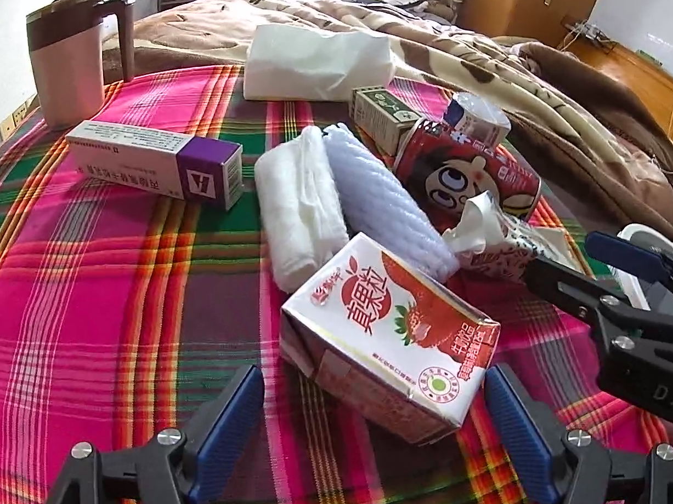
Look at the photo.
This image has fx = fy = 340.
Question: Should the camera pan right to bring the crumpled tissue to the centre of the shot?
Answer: Yes.

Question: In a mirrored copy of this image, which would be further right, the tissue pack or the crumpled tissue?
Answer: The tissue pack.

